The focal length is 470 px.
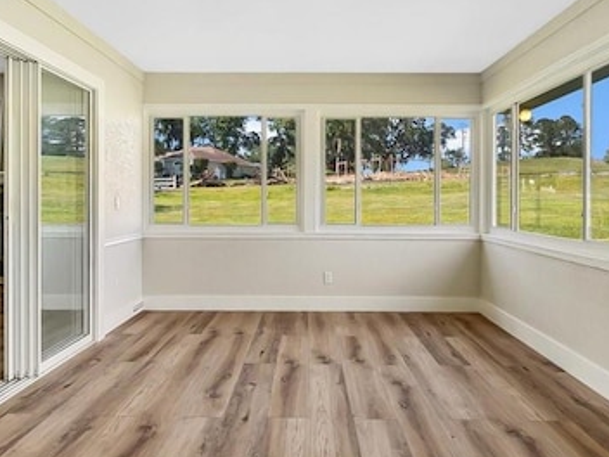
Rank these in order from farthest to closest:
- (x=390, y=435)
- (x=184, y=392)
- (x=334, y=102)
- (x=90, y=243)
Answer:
(x=334, y=102)
(x=90, y=243)
(x=184, y=392)
(x=390, y=435)

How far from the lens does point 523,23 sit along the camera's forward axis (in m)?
3.47

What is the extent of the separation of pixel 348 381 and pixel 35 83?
9.45 feet

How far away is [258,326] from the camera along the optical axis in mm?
4479

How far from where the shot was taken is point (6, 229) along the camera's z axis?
10.2 feet

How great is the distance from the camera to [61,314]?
362 centimetres

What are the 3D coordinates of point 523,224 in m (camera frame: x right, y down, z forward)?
(2.01, -0.05, 4.29)

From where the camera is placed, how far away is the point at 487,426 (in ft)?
8.31

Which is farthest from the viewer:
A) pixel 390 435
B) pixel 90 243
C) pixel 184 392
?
pixel 90 243

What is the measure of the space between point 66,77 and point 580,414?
4.06 m

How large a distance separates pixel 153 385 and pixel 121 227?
197 centimetres

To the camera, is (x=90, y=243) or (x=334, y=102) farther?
(x=334, y=102)

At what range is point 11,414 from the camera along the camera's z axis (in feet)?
8.94

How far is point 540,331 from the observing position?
3707 mm

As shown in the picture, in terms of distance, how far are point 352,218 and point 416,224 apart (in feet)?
2.29

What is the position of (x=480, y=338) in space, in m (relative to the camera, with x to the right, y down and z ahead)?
(1.52, 0.94, 4.10)

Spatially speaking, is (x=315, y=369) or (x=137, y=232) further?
(x=137, y=232)

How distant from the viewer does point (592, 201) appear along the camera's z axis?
3.25 m

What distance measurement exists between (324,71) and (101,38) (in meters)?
2.12

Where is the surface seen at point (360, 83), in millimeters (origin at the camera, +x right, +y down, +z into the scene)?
(598, -1528, 4921)

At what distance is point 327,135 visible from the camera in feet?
16.7

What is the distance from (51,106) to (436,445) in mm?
3319

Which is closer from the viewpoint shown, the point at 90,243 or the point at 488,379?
the point at 488,379
